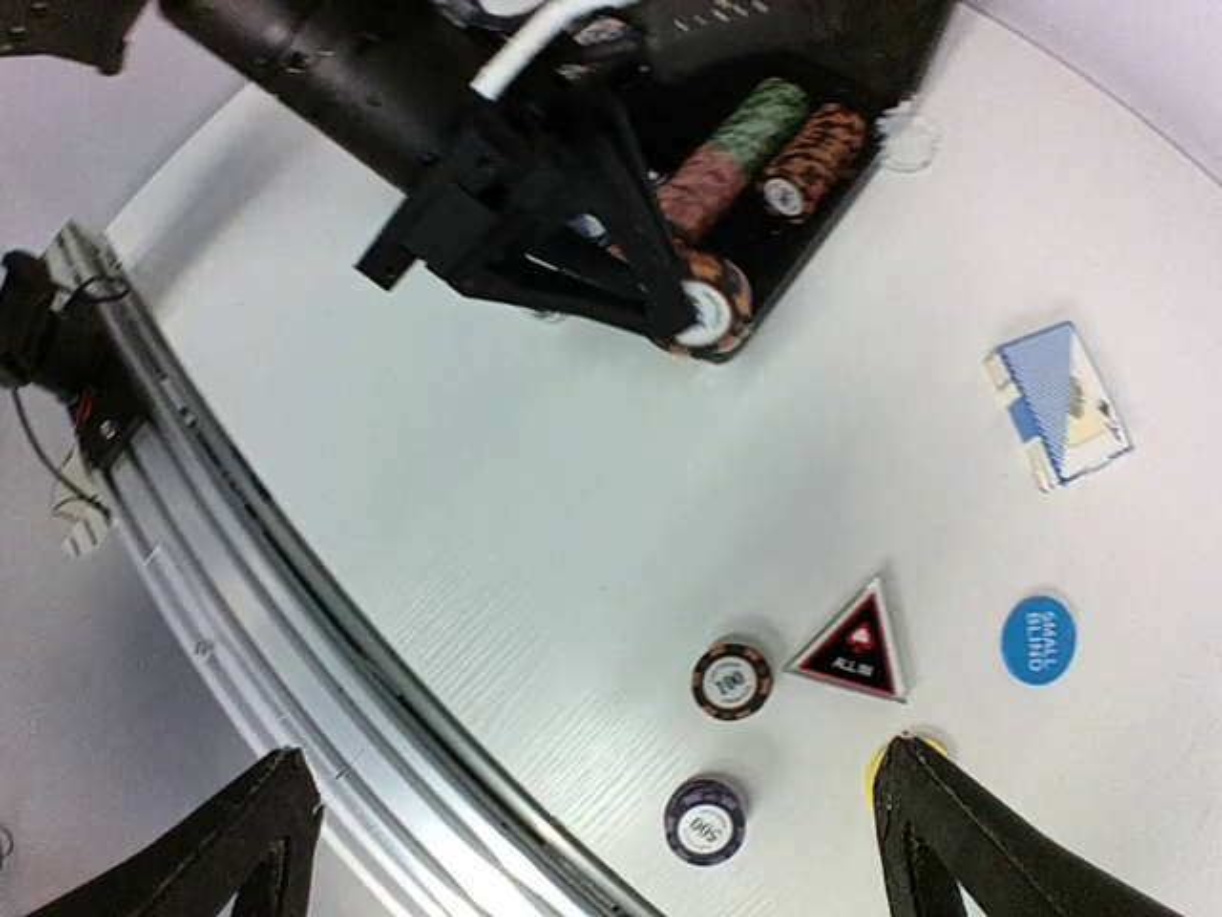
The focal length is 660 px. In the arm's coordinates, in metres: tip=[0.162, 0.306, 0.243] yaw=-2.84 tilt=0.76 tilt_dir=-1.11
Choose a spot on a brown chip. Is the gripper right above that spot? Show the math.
Brown chip: pixel (736, 677)
Going straight down, the gripper lands at: (665, 692)
Gap right in the picture ≈ 0.037 m
Gap up in the picture ≈ 0.007 m
Picture right, in the arm's axes = (cos(yaw), sin(yaw)) = (cos(-2.84), sin(-2.84)) = (-0.955, -0.297)
Picture up, in the arm's axes = (-sin(yaw), cos(yaw)) = (0.297, -0.955)
Move = gap right · picture right + gap up · picture up = 0.037 · (-0.955, -0.297) + 0.007 · (0.297, -0.955) = (-0.033, -0.018) m
New position = tip + move = (0.162, 0.306) + (-0.033, -0.018) = (0.129, 0.288) m
Length of the move = √((-0.033)² + (-0.018)²) = 0.038 m
Lined up (within 0.02 m)? 0.038 ≥ 0.02, so no
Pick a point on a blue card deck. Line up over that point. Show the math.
Blue card deck: pixel (1060, 402)
Going straight down, the gripper lands at: (665, 692)
Gap right in the picture ≈ 0.243 m
Gap up in the picture ≈ 0.143 m
Picture right, in the arm's axes = (cos(yaw), sin(yaw)) = (cos(-2.84), sin(-2.84)) = (-0.955, -0.297)
Picture up, in the arm's axes = (-sin(yaw), cos(yaw)) = (0.297, -0.955)
Move = gap right · picture right + gap up · picture up = 0.243 · (-0.955, -0.297) + 0.143 · (0.297, -0.955) = (-0.190, -0.209) m
New position = tip + move = (0.162, 0.306) + (-0.190, -0.209) = (-0.028, 0.097) m
Length of the move = √((-0.190)² + (-0.209)²) = 0.282 m
Lined up before moving (within 0.02 m)? 0.282 ≥ 0.02, so no
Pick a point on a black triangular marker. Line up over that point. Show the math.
Black triangular marker: pixel (854, 648)
Going straight down, the gripper lands at: (665, 692)
Gap right in the picture ≈ 0.100 m
Gap up in the picture ≈ 0.018 m
Picture right, in the arm's axes = (cos(yaw), sin(yaw)) = (cos(-2.84), sin(-2.84)) = (-0.955, -0.297)
Picture up, in the arm's axes = (-sin(yaw), cos(yaw)) = (0.297, -0.955)
Move = gap right · picture right + gap up · picture up = 0.100 · (-0.955, -0.297) + 0.018 · (0.297, -0.955) = (-0.090, -0.047) m
New position = tip + move = (0.162, 0.306) + (-0.090, -0.047) = (0.072, 0.259) m
Length of the move = √((-0.090)² + (-0.047)²) = 0.102 m
Lined up before moving (within 0.02 m)? 0.102 ≥ 0.02, so no
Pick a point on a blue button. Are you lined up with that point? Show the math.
Blue button: pixel (1035, 640)
Going straight down, the gripper lands at: (665, 692)
Gap right in the picture ≈ 0.211 m
Gap up in the picture ≈ 0.010 m
Picture right, in the arm's axes = (cos(yaw), sin(yaw)) = (cos(-2.84), sin(-2.84)) = (-0.955, -0.297)
Picture up, in the arm's axes = (-sin(yaw), cos(yaw)) = (0.297, -0.955)
Move = gap right · picture right + gap up · picture up = 0.211 · (-0.955, -0.297) + 0.010 · (0.297, -0.955) = (-0.199, -0.072) m
New position = tip + move = (0.162, 0.306) + (-0.199, -0.072) = (-0.037, 0.234) m
Length of the move = √((-0.199)² + (-0.072)²) = 0.212 m
Lined up (within 0.02 m)? 0.212 ≥ 0.02, so no
